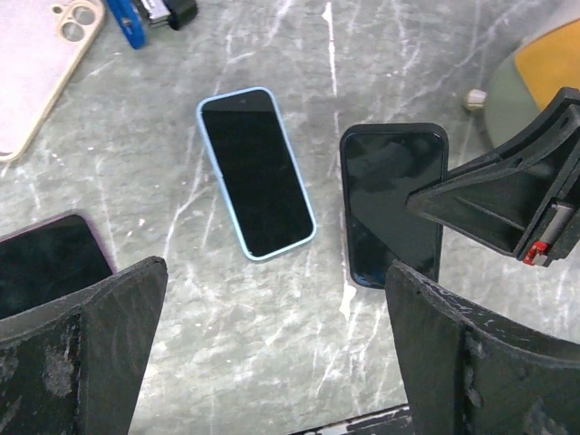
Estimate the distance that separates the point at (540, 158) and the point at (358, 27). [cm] about 26.6 cm
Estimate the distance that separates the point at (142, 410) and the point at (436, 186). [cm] about 29.8 cm
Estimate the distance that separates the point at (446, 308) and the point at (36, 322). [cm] about 9.4 cm
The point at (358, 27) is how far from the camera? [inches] about 16.4 in
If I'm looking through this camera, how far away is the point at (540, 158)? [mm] about 224 mm
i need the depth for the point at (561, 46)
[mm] about 329 mm
